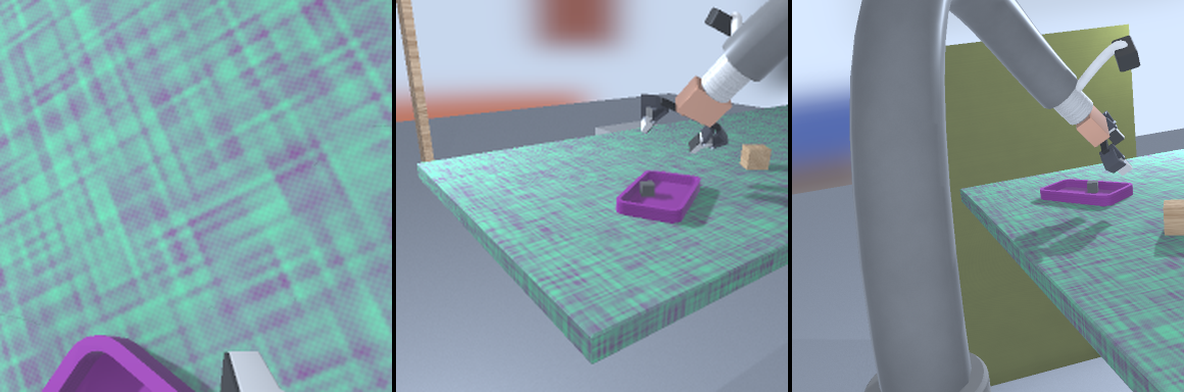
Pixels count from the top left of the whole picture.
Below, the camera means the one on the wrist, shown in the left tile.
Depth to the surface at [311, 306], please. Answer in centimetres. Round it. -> Roughly 21cm
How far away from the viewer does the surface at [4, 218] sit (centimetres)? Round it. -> Roughly 26cm
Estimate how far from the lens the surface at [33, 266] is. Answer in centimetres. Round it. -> Roughly 25cm
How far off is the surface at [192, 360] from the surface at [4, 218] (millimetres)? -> Roughly 109mm
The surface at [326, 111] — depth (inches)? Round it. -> Roughly 9in
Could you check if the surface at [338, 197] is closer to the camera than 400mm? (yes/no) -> Yes
